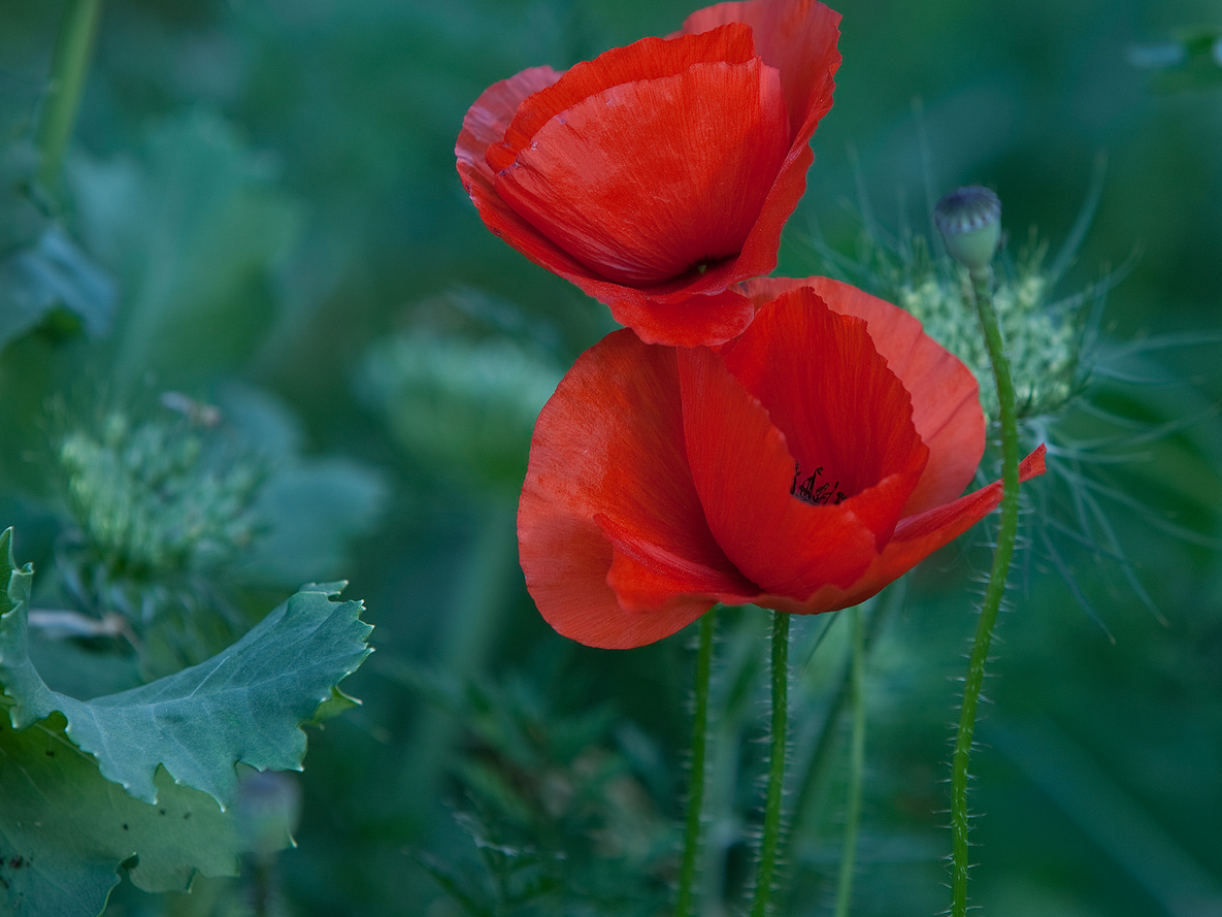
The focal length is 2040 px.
Looking at the green flower stem at (74, 40) and the red poppy flower at (751, 466), what sits nearer the lens is the red poppy flower.
Comparing how far the surface at (114, 518) and the surface at (763, 577) are from the camera, the nearer is the surface at (763, 577).
Relative to the camera, the poppy petal at (617, 495) sits at a depth of 0.269 meters.
As far as I can tell, the serrated leaf at (201, 698) is 0.280 meters from the camera.
The depth of the surface at (217, 722) is 0.276 meters.
Looking through the camera, the surface at (779, 99) is about 0.271 meters away.
The distance separating the red poppy flower at (751, 466) and the green flower stem at (74, 40) is roughly 0.178 meters.
